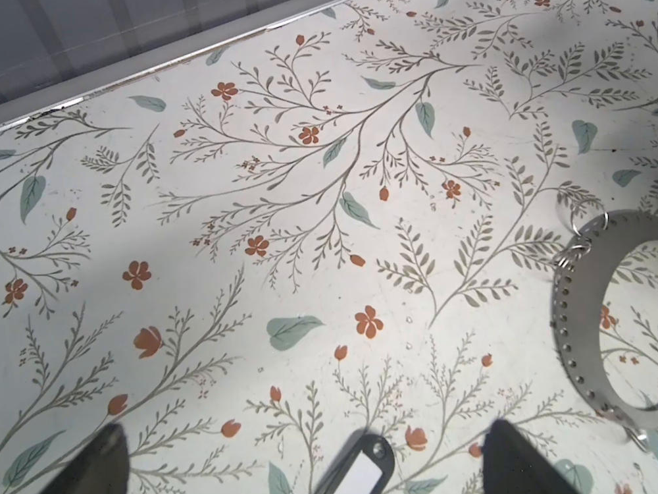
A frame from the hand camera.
In its own camera frame, must the tool tip rise or drop to point straight at the black-rimmed tag @ (x=358, y=479)?
=> down
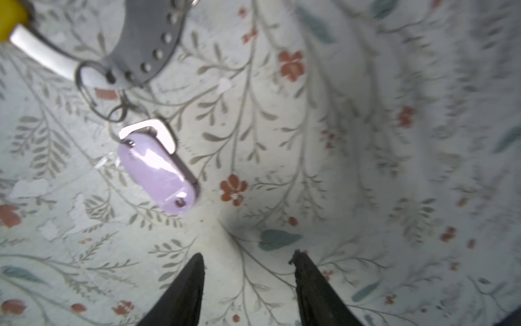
In its own camera frame, must the tool tip rise or drop to point straight at the lilac-tagged key @ (x=149, y=164)?
=> up
